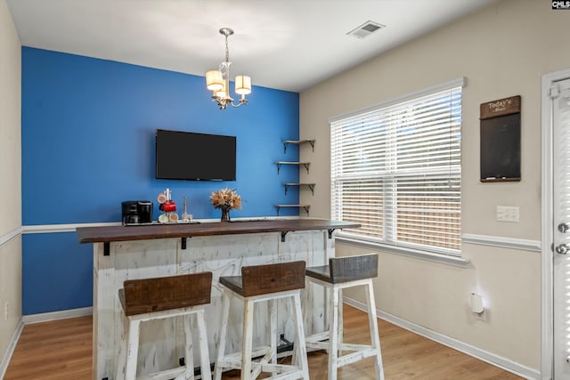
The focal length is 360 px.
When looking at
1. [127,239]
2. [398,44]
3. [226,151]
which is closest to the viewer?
[127,239]

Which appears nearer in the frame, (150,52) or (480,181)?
(480,181)

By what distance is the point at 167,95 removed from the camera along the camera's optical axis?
4324mm

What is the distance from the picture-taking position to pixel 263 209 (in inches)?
195

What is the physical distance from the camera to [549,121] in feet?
7.89

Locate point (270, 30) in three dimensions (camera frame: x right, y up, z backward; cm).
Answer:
(-14, 147, -328)

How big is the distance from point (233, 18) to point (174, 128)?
174 cm

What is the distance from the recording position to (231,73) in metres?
4.46

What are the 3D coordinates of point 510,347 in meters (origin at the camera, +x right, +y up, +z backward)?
(1.66, -1.16, -2.62)

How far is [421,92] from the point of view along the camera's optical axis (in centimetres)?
332

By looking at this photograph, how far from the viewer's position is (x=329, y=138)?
15.2ft

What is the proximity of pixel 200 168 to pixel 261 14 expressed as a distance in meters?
2.07

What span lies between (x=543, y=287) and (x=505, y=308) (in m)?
0.34

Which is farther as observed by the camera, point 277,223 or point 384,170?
point 384,170

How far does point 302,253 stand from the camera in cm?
282

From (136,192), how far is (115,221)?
1.29ft

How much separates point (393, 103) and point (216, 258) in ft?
7.82

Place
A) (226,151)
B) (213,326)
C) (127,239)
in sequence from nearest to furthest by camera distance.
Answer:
(127,239)
(213,326)
(226,151)

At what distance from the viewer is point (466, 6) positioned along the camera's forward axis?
9.24ft

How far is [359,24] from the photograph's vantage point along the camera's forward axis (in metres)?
3.13

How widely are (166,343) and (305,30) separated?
9.25 feet

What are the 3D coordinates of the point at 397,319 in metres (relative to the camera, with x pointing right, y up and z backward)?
(1.13, -1.30, -3.57)

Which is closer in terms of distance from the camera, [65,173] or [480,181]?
[480,181]
